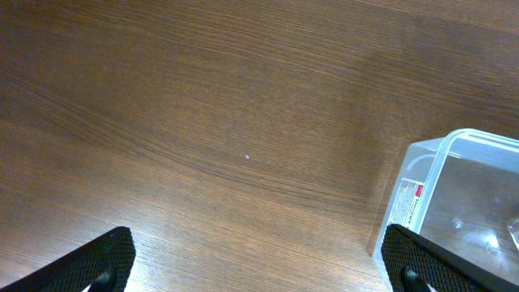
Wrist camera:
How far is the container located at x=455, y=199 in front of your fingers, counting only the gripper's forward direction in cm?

19.3 centimeters.

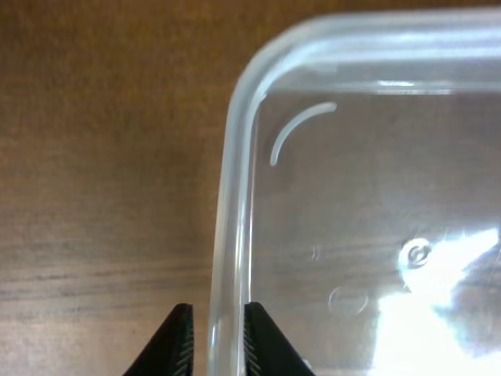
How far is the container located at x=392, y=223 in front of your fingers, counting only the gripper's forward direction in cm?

8.2 centimeters.

